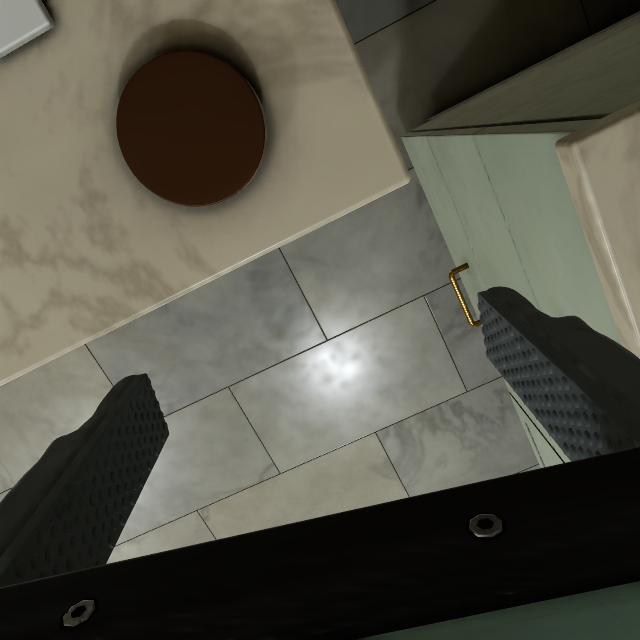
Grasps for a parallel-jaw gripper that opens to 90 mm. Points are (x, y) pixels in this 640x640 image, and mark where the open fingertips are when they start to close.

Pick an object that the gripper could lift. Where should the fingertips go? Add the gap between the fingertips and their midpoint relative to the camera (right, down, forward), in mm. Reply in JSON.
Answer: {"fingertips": [[195, 43], [196, 212]], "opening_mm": 90, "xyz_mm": [-70, -106, 311]}

